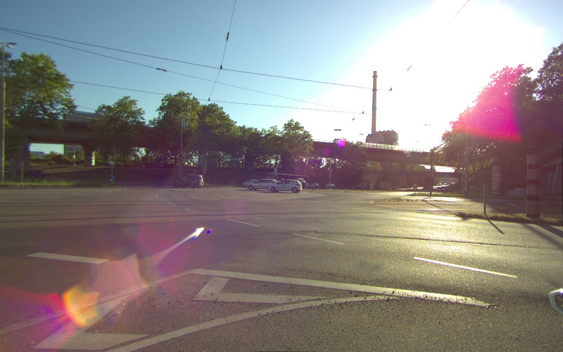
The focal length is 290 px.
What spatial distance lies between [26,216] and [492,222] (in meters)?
15.1

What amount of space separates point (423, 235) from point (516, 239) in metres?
2.34

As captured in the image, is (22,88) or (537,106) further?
(537,106)

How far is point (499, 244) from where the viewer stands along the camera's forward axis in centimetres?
655

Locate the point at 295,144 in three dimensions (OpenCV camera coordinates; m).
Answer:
(3.34, -8.95, 79.50)

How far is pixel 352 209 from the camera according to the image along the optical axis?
12632 mm

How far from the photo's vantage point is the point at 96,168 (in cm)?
7918

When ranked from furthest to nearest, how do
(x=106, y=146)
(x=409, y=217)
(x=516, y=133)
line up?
(x=106, y=146) > (x=516, y=133) > (x=409, y=217)

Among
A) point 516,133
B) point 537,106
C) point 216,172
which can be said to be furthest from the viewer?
point 216,172

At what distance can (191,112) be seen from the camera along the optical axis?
192ft

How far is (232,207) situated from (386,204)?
8178mm

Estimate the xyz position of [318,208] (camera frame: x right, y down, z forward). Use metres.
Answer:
(1.60, 1.31, 13.14)

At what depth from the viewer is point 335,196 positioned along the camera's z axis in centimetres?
2078

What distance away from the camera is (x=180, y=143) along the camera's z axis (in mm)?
56481

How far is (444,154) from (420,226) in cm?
8120

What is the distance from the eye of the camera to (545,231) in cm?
843

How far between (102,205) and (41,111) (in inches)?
1523

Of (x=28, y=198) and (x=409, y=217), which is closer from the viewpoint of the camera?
(x=409, y=217)

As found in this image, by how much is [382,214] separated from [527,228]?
4313 millimetres

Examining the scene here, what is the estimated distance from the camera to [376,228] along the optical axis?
8.21 metres

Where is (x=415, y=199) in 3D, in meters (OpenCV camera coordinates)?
(8.53, 1.35, 18.65)

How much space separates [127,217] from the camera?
30.2ft

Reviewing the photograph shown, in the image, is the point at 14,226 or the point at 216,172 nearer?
the point at 14,226
